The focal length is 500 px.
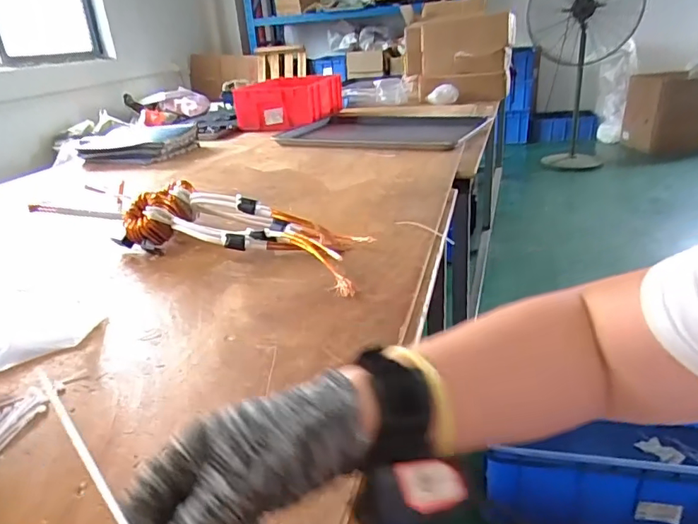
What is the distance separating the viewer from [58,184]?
140.5 cm

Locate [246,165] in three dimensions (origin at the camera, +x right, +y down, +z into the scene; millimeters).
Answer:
(-267, -250, 1299)

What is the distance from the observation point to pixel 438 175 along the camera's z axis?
1097 millimetres

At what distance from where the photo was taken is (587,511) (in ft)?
3.381

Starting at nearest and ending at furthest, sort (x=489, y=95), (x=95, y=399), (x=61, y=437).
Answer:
(x=61, y=437) < (x=95, y=399) < (x=489, y=95)

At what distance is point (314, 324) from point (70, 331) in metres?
0.294

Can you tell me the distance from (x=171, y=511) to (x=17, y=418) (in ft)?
0.988

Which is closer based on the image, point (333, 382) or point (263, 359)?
point (333, 382)

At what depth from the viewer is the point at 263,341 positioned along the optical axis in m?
0.552

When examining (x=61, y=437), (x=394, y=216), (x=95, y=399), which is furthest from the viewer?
(x=394, y=216)

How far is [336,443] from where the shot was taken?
269 mm

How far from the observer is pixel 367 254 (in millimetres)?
745

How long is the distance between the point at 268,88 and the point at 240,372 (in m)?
1.377

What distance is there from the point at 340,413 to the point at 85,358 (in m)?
0.396

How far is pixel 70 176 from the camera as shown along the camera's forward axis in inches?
55.82

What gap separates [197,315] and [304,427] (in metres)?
0.392

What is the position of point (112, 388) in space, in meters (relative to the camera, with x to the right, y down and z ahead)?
(-0.238, 0.127, 0.496)

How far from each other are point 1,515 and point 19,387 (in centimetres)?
17.5

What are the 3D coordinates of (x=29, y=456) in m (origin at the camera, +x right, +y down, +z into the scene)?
(-0.272, 0.165, 0.418)

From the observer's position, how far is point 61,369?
1.726ft

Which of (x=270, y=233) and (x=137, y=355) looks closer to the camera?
(x=137, y=355)

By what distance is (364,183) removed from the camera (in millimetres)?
1076

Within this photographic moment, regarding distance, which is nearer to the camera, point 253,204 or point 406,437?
point 406,437
